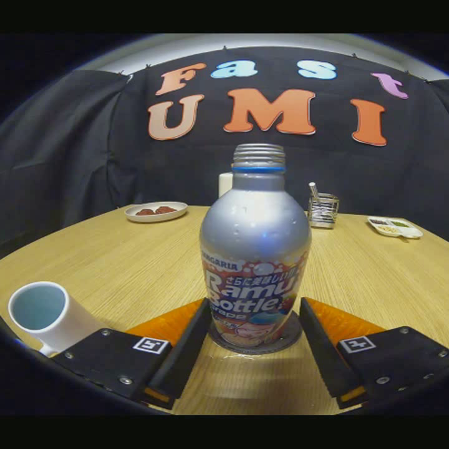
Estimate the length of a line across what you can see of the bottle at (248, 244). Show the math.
Real span ≈ 5.9 cm
Opposite edges: (200, 232), (306, 259)
Span in pixels = √((306 - 200)² + (259 - 232)²) = 109 px
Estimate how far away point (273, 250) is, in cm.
9.5
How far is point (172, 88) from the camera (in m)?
0.629
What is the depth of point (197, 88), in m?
0.618
